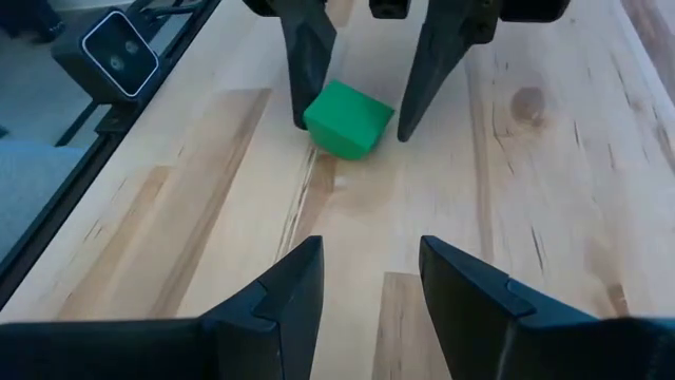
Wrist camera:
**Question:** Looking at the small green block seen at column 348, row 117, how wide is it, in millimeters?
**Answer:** Approximately 38 millimeters.

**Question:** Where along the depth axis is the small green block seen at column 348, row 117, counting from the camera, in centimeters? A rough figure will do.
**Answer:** Approximately 17 centimeters.

